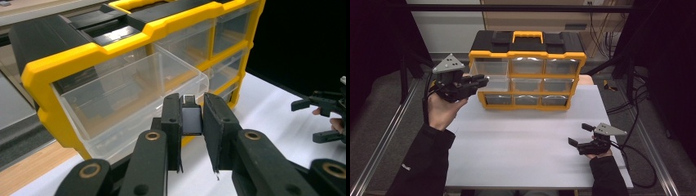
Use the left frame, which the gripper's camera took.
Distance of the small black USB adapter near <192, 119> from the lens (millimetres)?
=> 93 millimetres.
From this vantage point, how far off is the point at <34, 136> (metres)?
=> 1.272 metres.
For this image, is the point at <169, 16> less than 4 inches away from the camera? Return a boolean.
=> False
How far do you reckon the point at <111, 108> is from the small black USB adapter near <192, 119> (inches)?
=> 5.5 inches.
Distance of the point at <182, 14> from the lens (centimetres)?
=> 23.1 centimetres.
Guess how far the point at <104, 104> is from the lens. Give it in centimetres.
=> 19.6 centimetres.
